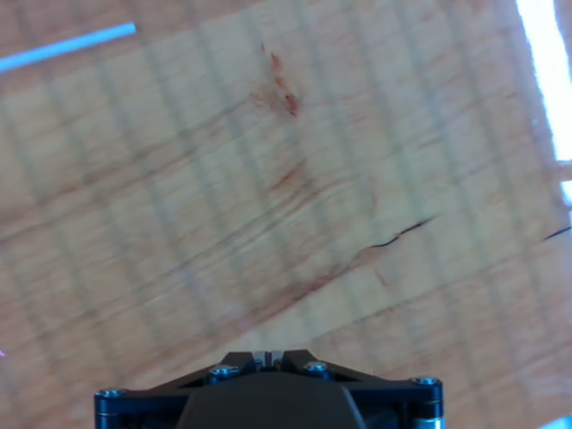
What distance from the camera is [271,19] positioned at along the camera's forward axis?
0.428 metres

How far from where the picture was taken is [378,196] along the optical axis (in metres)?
0.452

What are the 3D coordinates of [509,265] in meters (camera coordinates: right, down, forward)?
(0.195, 0.044, 0.476)

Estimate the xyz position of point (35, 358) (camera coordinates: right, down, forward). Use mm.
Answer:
(-197, 113, 418)

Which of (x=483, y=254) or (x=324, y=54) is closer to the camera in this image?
(x=324, y=54)

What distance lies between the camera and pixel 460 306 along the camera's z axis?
18.60 inches

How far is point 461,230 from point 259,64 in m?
0.220

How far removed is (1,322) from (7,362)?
1.28 inches

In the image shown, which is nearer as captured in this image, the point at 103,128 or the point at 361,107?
the point at 103,128

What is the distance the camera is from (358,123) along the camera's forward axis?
0.444m

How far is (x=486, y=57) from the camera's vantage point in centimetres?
45.6

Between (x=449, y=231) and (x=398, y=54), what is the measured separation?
0.155m

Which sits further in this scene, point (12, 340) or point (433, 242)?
point (433, 242)

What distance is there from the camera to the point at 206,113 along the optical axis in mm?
426

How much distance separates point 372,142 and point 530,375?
0.843ft

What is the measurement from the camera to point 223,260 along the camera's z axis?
1.431 ft

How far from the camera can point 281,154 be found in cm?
43.7

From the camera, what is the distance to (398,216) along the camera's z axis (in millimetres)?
456

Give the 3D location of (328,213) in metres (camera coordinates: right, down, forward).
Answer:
(0.035, 0.000, 0.447)

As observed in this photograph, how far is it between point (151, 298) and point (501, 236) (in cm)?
30.1

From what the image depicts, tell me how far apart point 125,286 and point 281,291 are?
12.6 centimetres
